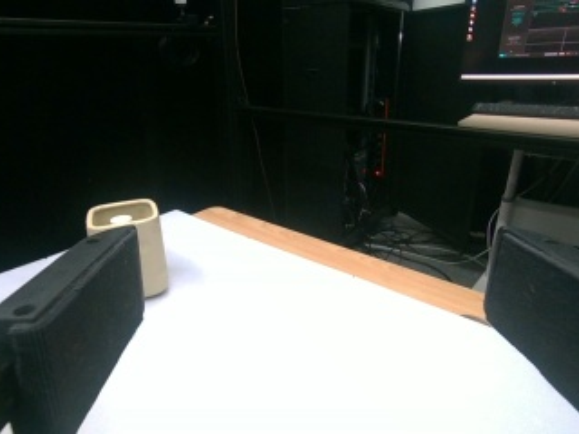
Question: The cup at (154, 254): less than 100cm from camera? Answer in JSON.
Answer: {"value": true}

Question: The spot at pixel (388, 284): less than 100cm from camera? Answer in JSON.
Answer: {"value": true}

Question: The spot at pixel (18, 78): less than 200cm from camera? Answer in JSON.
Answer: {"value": true}

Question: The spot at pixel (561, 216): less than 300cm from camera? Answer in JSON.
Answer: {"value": true}

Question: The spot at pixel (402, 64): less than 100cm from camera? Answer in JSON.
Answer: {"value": false}

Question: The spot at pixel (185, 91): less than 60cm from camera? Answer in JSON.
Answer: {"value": false}

